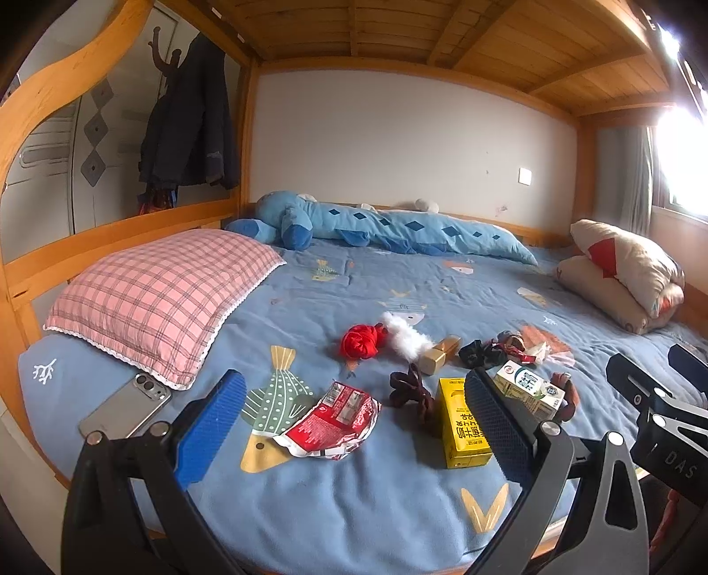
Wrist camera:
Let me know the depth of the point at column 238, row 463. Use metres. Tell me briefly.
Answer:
Roughly 0.23 m.
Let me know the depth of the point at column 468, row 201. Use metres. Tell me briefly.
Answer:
Roughly 1.33 m.
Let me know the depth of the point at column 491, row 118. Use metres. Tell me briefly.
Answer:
Roughly 1.14 m.
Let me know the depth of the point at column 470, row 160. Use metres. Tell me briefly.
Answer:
Roughly 1.24 m.
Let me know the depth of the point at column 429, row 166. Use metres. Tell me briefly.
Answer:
Roughly 1.27 m.
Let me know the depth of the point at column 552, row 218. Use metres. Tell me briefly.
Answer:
Roughly 1.33 m.
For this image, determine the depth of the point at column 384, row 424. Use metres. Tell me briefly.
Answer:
The point at column 384, row 424 sits about 0.31 m away.
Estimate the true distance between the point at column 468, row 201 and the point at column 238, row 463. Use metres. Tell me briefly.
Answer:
Roughly 1.49 m.
